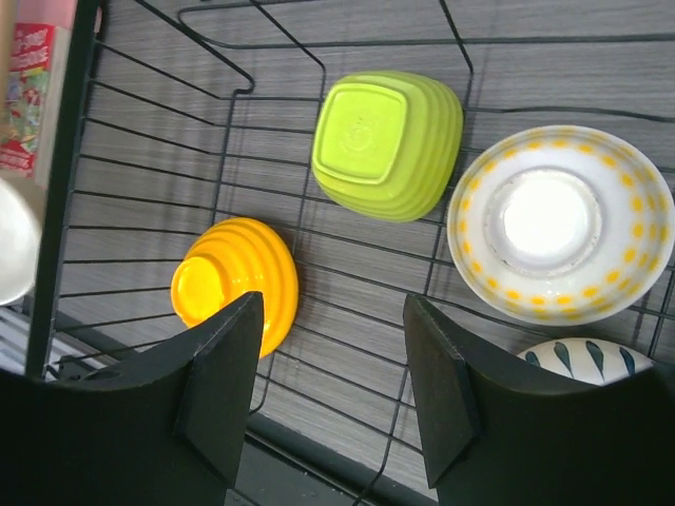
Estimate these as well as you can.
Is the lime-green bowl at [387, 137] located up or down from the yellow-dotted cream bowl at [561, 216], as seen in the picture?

up

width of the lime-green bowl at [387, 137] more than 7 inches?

No

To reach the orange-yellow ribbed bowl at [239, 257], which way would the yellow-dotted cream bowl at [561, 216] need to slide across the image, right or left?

left

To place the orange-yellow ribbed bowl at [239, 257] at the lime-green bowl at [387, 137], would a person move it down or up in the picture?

up

